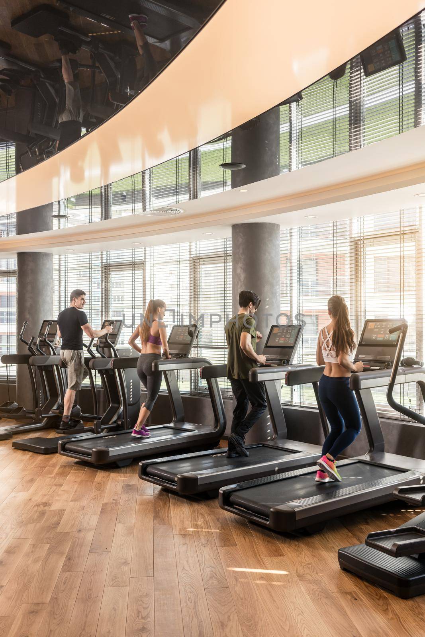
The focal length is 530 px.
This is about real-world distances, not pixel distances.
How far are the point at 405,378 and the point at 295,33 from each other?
8.86ft

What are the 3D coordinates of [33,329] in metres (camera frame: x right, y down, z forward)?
(-2.76, 0.16, 8.23)

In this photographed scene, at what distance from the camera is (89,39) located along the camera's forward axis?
1.26 metres

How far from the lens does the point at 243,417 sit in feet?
16.3

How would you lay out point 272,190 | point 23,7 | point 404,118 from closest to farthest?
point 23,7 → point 404,118 → point 272,190

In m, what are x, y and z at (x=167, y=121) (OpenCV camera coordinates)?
(-0.24, -1.04, 2.82)

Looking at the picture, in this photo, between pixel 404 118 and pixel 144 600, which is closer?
pixel 144 600

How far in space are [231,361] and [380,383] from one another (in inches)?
54.5

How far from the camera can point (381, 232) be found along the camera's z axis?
563cm

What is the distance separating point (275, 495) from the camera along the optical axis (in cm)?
380

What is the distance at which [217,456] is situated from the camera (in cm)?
503

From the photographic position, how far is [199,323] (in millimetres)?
7461

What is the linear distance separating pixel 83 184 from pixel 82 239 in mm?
3304

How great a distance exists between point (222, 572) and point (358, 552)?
79 centimetres

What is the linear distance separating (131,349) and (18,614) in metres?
4.69

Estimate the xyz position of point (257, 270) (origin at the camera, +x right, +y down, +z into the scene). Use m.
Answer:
(0.52, -0.55, 6.12)

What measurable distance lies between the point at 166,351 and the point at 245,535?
2.55m

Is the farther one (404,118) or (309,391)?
(309,391)

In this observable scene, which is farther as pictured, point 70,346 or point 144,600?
point 70,346

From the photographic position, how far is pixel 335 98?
11.1 feet

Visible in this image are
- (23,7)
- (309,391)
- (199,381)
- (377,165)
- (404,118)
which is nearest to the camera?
(23,7)

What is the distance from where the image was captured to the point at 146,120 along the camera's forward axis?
2830 mm

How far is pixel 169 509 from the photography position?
422cm
